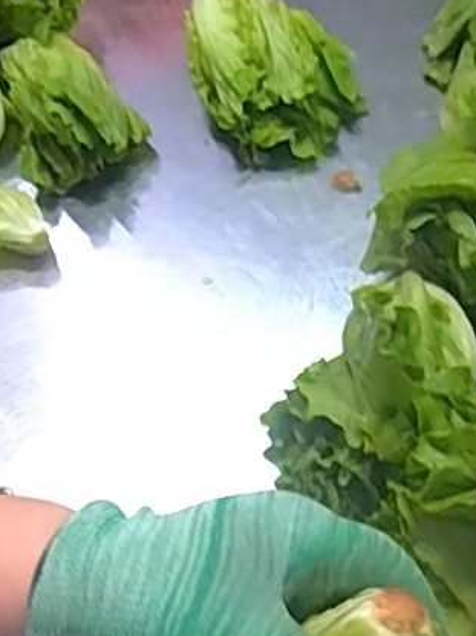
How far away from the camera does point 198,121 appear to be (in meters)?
0.704

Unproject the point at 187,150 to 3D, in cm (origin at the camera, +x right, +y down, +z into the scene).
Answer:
(-4.0, -12.9, 69.4)

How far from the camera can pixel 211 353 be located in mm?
581

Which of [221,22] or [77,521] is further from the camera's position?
[221,22]

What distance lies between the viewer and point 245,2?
0.685 metres

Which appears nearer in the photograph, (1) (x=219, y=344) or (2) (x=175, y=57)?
(1) (x=219, y=344)

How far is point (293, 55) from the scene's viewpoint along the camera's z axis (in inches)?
25.74

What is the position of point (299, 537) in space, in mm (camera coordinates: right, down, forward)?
(18, 66, 250)

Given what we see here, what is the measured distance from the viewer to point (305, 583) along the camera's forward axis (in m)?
0.251

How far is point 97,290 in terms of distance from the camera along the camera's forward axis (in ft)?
2.030

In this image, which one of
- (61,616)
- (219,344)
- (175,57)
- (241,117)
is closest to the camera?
(61,616)

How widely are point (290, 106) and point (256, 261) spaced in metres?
0.119

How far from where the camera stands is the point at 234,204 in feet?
2.136

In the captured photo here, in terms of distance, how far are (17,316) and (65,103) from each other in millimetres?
153

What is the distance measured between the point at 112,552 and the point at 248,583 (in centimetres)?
4.4

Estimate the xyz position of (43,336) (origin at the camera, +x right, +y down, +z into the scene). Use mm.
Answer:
(-132, 14, 586)

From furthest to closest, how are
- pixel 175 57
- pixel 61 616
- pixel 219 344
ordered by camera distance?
pixel 175 57
pixel 219 344
pixel 61 616

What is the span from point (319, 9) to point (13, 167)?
29.6cm

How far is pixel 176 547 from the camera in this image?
0.249 metres

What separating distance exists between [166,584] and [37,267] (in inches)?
16.47

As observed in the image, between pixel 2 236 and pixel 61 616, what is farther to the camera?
pixel 2 236

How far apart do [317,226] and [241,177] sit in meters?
0.076

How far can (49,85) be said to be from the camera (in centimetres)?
63.5
